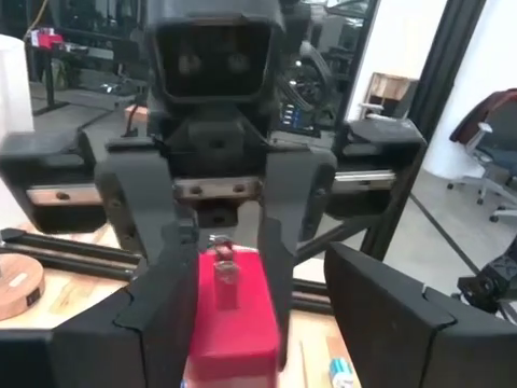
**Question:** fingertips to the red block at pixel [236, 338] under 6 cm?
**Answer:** yes

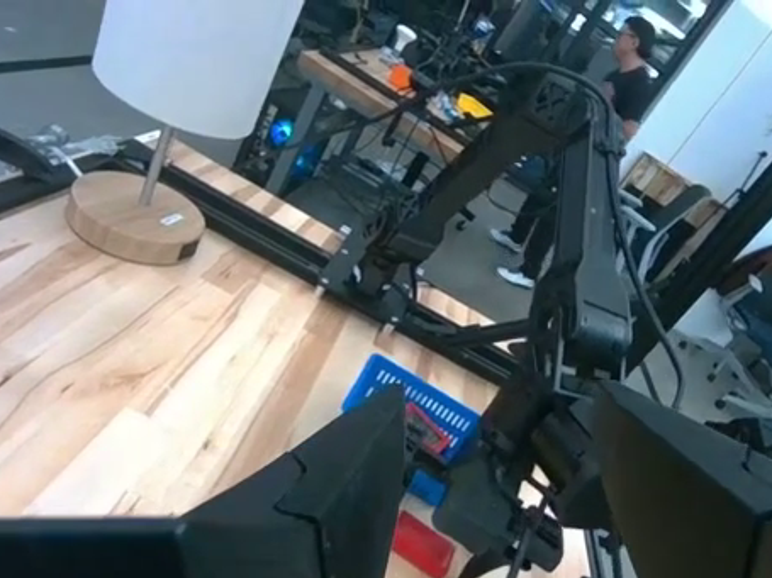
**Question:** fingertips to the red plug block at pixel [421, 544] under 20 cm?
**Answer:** no

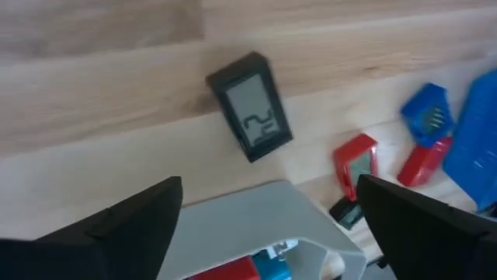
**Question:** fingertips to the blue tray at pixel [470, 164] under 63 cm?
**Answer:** yes

